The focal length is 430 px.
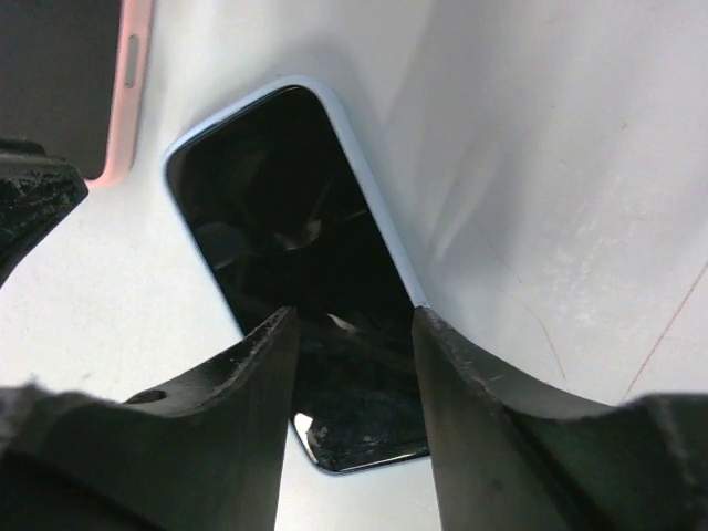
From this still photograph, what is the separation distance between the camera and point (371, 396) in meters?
0.168

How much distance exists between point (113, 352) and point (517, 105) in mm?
215

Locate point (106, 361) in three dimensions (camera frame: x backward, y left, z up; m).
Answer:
(-0.221, 0.130, -0.048)

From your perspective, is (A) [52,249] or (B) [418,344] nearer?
(B) [418,344]

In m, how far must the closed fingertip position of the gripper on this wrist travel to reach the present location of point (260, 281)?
0.043

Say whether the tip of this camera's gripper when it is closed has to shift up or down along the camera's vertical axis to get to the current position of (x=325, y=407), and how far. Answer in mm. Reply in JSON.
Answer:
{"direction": "down", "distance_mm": 40}

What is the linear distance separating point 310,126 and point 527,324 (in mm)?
102

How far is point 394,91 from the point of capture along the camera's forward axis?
14.3cm

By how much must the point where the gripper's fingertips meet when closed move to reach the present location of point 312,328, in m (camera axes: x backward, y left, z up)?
(-0.018, 0.017, -0.006)

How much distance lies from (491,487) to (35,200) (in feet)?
0.417

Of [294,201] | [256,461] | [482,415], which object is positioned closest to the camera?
[482,415]

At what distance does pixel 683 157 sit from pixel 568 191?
1.25 inches

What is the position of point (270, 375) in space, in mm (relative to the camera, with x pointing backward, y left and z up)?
(-105, 21, -26)

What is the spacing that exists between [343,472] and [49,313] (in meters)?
0.173

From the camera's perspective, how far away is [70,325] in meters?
0.222

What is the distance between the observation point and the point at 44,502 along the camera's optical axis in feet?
0.118

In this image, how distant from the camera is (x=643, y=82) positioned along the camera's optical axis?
4.85 inches

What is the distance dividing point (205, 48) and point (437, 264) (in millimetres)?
117

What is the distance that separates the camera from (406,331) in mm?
157

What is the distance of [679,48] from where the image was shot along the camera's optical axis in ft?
0.389

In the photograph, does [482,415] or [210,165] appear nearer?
[482,415]

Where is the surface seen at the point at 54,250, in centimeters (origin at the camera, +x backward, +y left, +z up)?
(-20.9, 14.9, 0.9)

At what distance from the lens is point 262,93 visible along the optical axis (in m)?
0.149

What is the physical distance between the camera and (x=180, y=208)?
0.169 meters

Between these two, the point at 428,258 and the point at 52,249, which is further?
the point at 52,249

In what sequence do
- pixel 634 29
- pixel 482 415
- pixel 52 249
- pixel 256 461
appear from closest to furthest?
pixel 482 415
pixel 256 461
pixel 634 29
pixel 52 249

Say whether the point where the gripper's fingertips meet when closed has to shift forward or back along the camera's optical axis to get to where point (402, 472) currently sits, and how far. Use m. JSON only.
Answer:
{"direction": "forward", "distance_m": 0.037}
